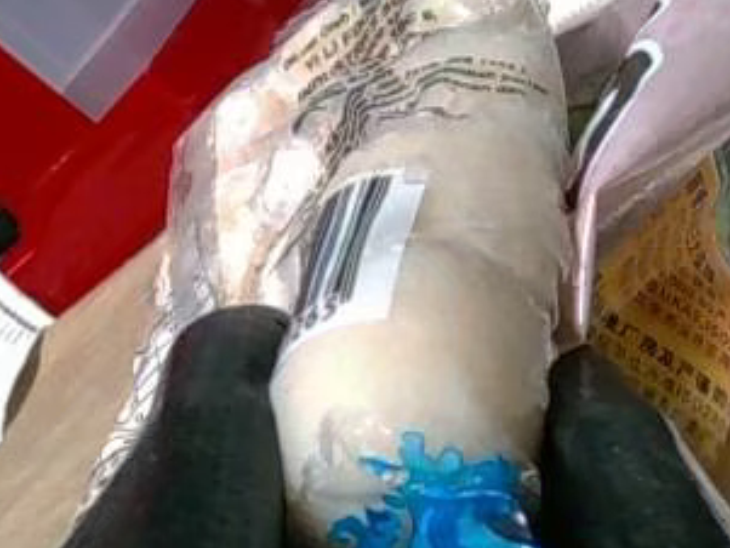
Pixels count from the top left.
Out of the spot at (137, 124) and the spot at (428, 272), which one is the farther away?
spot at (137, 124)
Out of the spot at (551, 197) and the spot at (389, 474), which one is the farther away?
spot at (551, 197)
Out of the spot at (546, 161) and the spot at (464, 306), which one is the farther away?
spot at (546, 161)
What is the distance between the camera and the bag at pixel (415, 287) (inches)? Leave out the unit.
3.0
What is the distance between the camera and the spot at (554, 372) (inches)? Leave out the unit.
3.4
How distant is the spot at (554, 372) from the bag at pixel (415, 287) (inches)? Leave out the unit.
0.7
